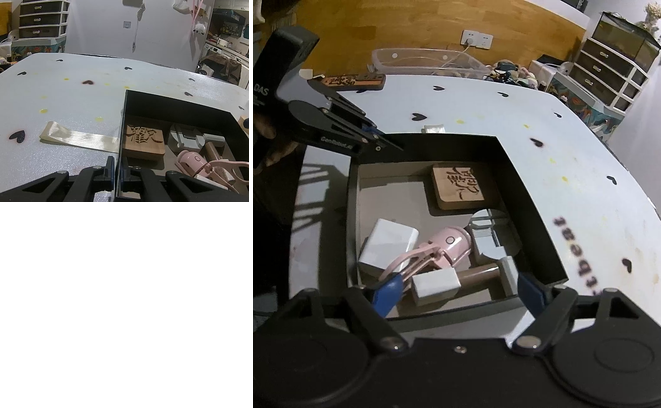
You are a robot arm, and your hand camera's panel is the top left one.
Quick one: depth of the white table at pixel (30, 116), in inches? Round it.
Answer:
10 inches.
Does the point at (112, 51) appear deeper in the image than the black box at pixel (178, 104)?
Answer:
Yes.
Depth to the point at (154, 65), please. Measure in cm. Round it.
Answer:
65 centimeters.
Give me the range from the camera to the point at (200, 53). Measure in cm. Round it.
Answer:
127 centimeters.
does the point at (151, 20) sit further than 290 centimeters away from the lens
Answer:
No.
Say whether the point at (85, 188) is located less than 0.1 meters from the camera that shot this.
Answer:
Yes.
